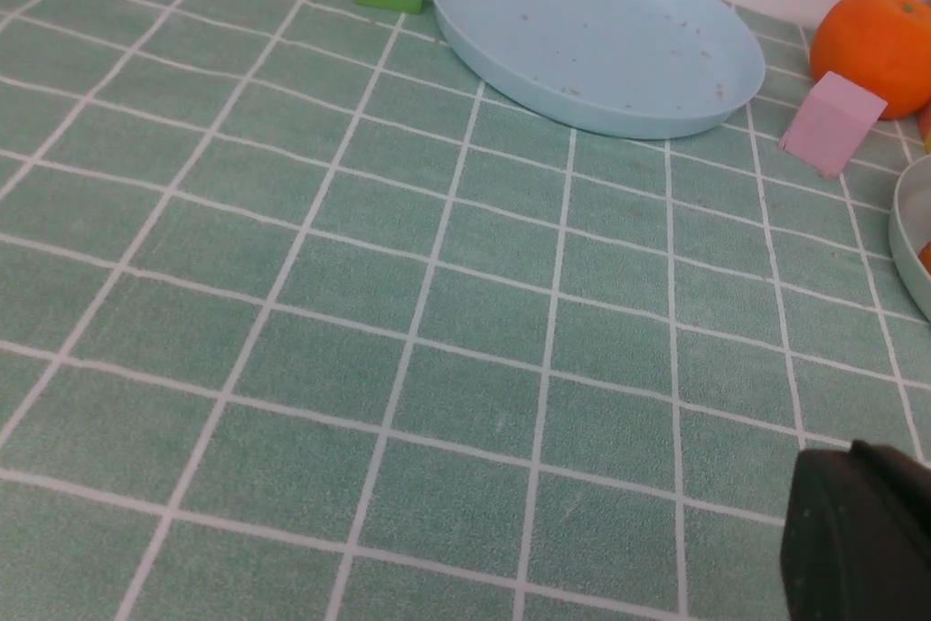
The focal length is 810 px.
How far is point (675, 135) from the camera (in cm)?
40.6
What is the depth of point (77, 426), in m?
0.232
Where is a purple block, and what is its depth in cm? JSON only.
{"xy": [840, 111], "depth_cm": 40.9}
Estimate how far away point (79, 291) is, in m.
0.263
